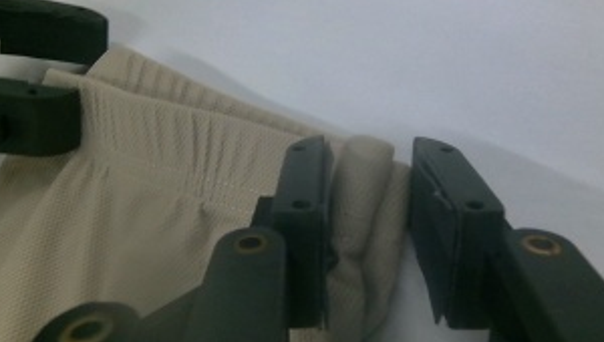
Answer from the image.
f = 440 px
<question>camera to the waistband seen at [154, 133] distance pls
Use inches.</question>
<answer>5.0 in.</answer>
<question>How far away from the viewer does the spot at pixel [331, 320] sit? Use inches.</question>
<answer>3.4 in.</answer>
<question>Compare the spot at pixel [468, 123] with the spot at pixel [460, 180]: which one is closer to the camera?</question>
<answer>The spot at pixel [460, 180].</answer>
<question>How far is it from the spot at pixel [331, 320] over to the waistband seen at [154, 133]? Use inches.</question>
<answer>2.9 in.</answer>
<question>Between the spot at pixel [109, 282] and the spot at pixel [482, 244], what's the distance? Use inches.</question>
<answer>3.5 in.</answer>
